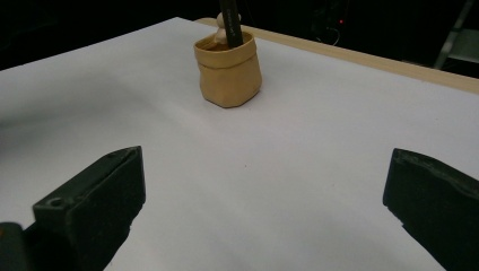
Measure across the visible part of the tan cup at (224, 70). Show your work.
Actual size ≈ 7.3 cm
Edges: (200, 74), (257, 65)
Size in the image = √((257 − 200)² + (74 − 65)²) = 58 px
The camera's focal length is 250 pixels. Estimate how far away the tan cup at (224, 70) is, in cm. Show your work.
Depth = focal length × actual size / size in the image = 250 × 7.3 / 58 = 31.5 cm
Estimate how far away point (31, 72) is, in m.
0.470
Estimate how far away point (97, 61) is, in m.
0.487
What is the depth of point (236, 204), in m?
0.213
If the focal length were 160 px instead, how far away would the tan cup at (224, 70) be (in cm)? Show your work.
Depth = focal length × actual size / size in the image = 160 × 7.3 / 58 = 20.1 cm
